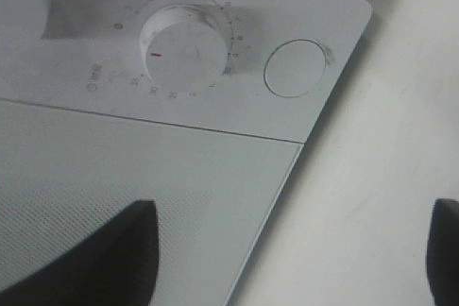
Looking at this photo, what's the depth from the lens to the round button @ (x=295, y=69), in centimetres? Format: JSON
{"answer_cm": 25.2}
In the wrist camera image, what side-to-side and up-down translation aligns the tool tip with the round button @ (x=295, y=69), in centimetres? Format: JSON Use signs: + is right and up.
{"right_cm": 0.5, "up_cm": 0.3}
